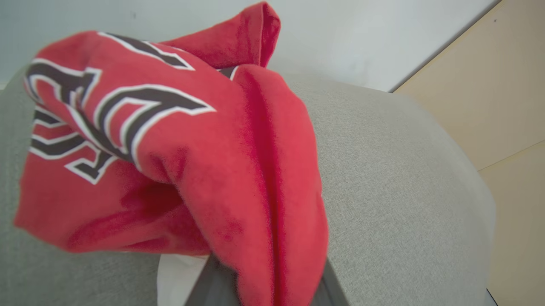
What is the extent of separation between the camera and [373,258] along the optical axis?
0.564 feet

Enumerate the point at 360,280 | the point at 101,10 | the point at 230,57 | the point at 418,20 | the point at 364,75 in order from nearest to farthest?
the point at 230,57
the point at 360,280
the point at 101,10
the point at 418,20
the point at 364,75

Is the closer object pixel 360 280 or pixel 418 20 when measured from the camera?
pixel 360 280

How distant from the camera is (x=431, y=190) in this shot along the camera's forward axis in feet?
0.891

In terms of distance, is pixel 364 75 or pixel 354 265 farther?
pixel 364 75

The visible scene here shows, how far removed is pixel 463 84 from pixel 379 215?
31.22 inches

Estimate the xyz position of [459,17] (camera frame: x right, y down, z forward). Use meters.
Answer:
(0.647, -0.524, 0.658)

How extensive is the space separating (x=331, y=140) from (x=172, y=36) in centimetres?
42.2

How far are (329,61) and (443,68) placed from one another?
1.421ft

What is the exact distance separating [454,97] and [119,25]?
0.973 meters

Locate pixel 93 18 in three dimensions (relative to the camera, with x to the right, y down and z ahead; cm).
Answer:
(-31.3, -26.8, 34.9)

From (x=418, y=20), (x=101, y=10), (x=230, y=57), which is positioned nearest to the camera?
(x=230, y=57)

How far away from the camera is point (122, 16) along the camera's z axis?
36.4 centimetres

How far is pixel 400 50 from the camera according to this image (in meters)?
0.721

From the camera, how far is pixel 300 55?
0.597 m

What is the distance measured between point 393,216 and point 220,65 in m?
0.209

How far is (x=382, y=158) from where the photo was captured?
251 millimetres

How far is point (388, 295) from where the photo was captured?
160 millimetres

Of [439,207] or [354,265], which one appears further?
[439,207]

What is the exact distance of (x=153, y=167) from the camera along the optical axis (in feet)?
0.205

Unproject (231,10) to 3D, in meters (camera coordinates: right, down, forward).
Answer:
(-0.080, -0.329, 0.420)

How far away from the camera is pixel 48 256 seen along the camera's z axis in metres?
0.109

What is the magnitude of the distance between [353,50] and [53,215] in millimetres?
780
